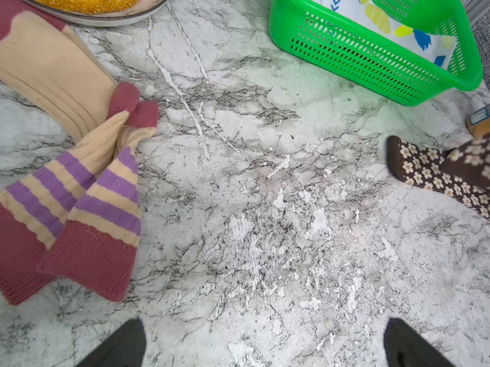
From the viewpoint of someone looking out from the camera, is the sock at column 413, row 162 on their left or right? Right.
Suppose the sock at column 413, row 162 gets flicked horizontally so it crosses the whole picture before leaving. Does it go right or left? Left.
